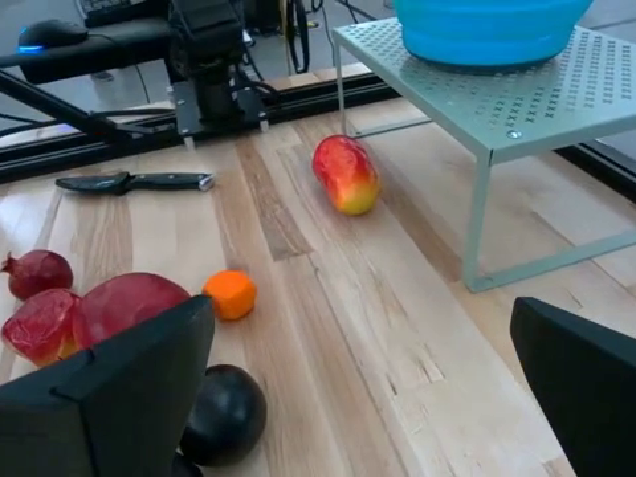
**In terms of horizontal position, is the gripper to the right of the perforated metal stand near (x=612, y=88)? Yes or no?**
No.

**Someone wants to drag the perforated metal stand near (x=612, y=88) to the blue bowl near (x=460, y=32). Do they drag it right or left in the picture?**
left

